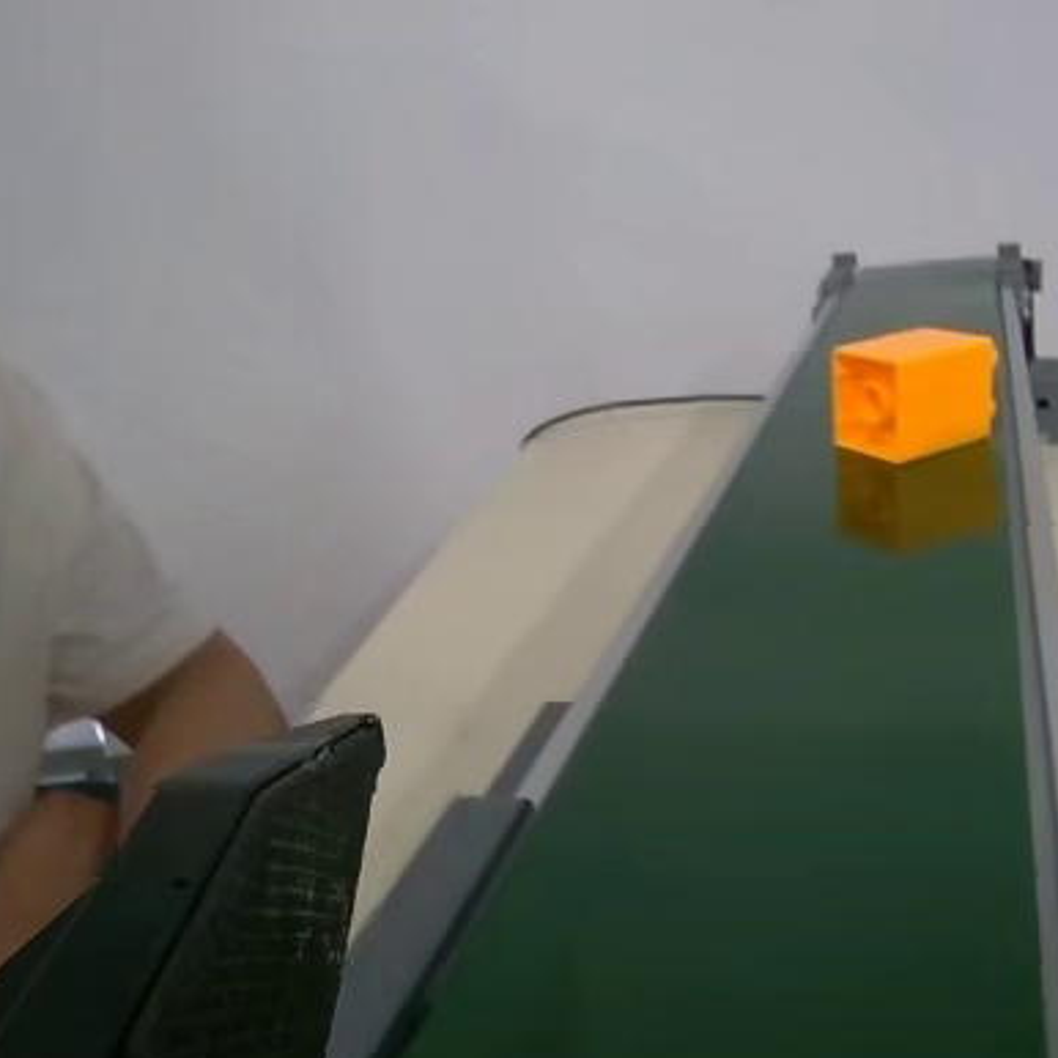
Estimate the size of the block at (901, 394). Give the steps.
Physical size: about 4.8 cm
Edges: (834, 394), (993, 394)
Size in pixels = 993 - 834 = 159 px
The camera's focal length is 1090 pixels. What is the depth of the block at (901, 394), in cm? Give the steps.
Depth = focal length * physical size / size in pixels = 1090 * 4.8 / 159 = 32.9 cm
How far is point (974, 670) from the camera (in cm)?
20.6
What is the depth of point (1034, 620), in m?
0.22
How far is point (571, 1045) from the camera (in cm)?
13.0
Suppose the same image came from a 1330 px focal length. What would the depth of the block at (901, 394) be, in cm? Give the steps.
Depth = focal length * physical size / size in pixels = 1330 * 4.8 / 159 = 40.2 cm
